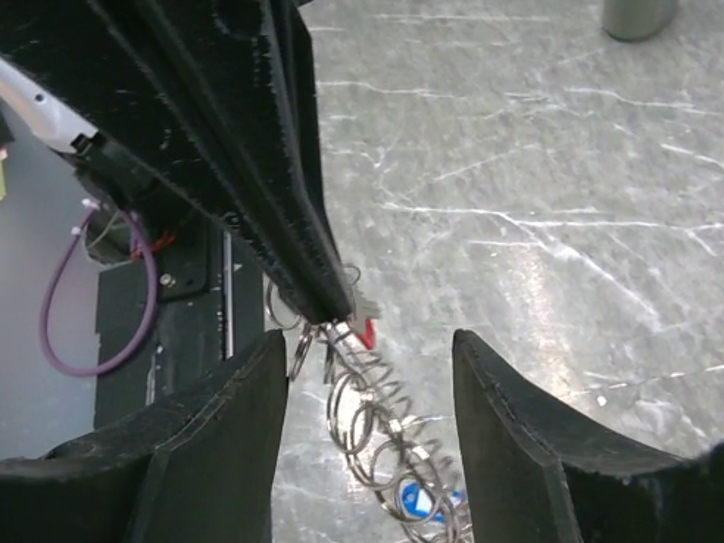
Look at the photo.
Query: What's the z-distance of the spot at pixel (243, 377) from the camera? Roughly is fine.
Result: about 11 cm
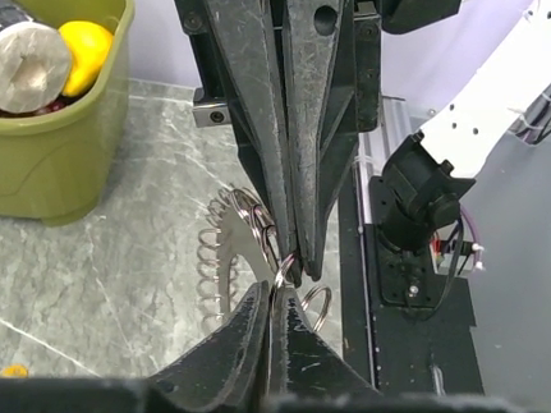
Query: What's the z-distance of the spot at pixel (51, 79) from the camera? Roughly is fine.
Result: about 57 cm
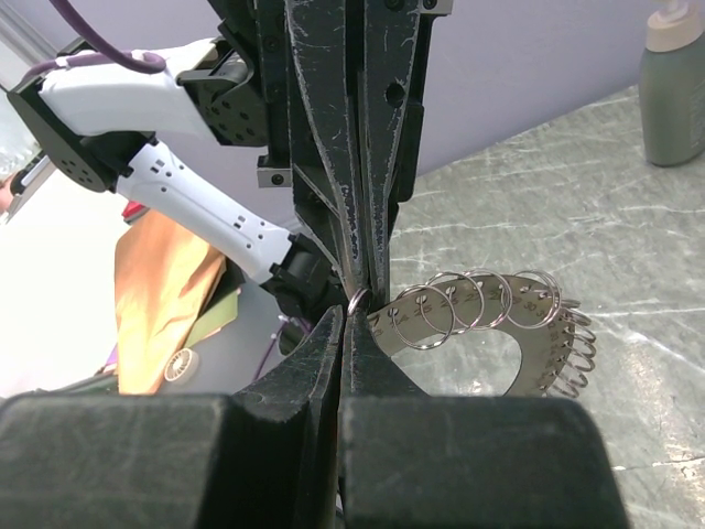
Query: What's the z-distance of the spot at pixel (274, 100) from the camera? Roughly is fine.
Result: about 20 cm
